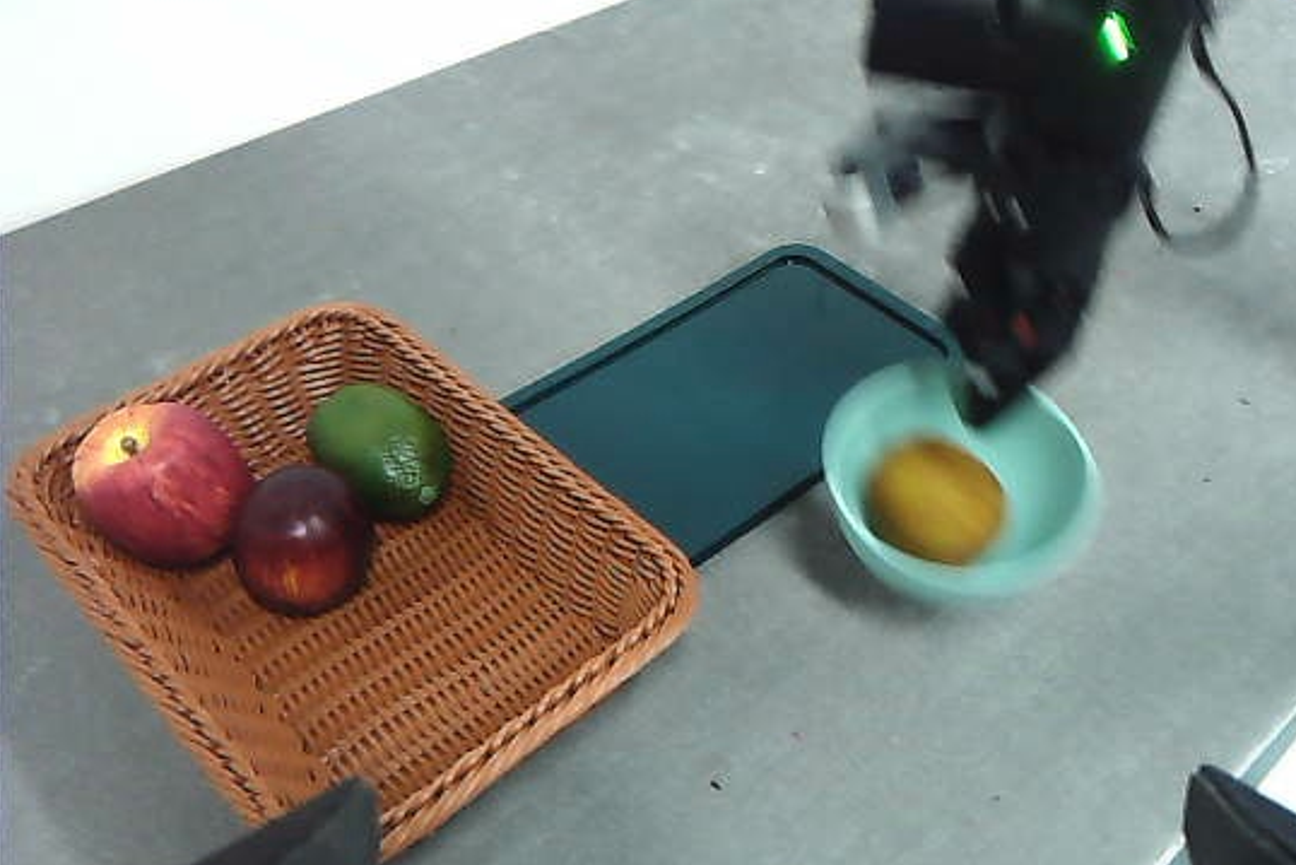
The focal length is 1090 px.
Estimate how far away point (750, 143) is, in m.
0.824
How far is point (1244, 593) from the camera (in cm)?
55.3
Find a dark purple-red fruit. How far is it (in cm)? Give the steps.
Location: (302, 543)
Edges: (302, 466), (302, 615)
Apparent size = 615 − 466 = 149 px
Physical size ≈ 6.8 cm
Distance = focal length × physical size / apparent size = 1090 × 6.8 / 149 = 49.7 cm
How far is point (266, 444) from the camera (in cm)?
58.2
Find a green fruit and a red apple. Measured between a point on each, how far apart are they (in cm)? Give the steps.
Green fruit: at (379, 449), depth ≈ 52.3 cm
Red apple: at (157, 483), depth ≈ 48.8 cm
Difference in the image plane ≈ 8.7 cm
Depth difference = 52.3 − 48.8 = 3.5 cm
Distance = √(difference in the image plane² + depth difference²) = √(8.7² + 3.5²) = 9.4 cm
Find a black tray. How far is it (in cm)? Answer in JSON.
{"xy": [721, 393], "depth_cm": 63.9}
